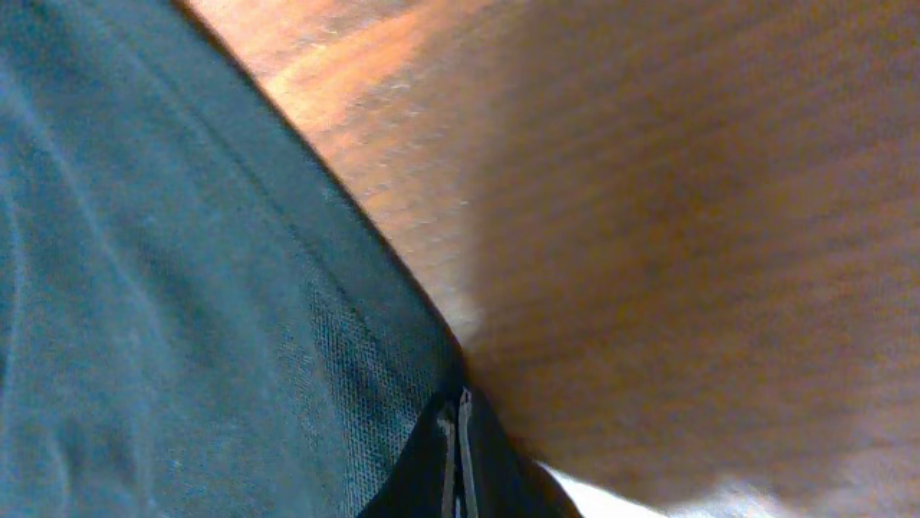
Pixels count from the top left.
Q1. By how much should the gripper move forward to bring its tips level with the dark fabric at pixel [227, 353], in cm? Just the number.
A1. 2.9

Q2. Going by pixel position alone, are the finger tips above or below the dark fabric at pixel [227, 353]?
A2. below

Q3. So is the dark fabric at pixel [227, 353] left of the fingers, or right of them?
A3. left

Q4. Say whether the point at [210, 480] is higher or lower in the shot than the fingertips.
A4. lower

